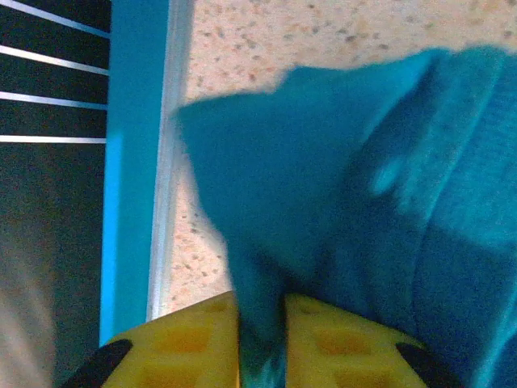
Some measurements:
**Question:** on the wrist cam picture how far up or down is the cloth near 347,178 from where the fingers aim
**Answer:** 4.1 cm up

**Question:** right shift needed to reach the cloth near 347,178?
**Answer:** Yes

